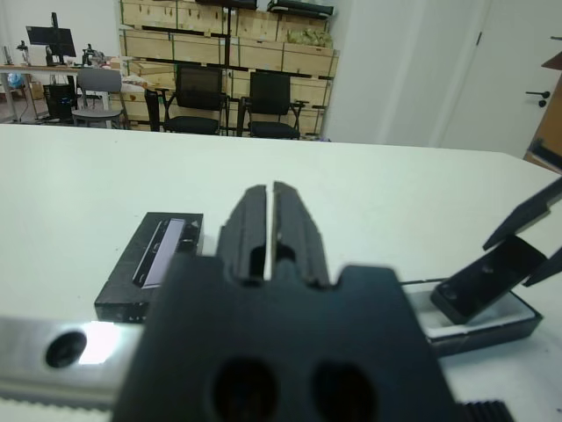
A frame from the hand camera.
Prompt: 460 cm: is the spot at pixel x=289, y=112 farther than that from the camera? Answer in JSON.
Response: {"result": false}

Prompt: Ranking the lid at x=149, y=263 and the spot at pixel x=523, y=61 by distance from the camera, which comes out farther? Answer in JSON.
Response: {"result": "spot at pixel x=523, y=61"}

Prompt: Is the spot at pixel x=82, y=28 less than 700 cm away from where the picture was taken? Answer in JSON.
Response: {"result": true}

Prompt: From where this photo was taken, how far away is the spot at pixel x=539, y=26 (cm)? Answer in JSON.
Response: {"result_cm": 176.4}

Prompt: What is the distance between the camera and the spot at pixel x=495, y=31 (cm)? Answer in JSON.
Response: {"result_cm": 213.7}

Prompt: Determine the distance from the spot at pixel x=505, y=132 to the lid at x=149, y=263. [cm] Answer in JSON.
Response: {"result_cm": 281.0}

